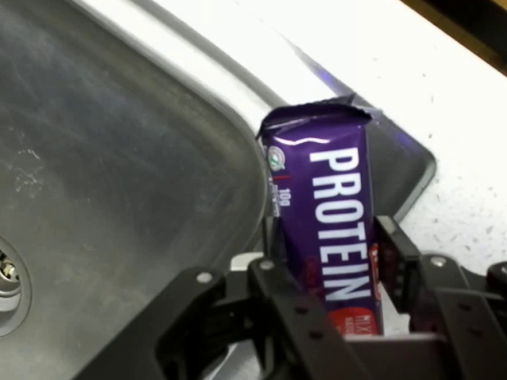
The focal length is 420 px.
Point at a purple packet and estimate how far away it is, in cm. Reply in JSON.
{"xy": [313, 132], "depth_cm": 14.4}
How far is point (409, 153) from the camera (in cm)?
18.8
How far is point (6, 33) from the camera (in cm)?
33.3
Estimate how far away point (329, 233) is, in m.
0.150
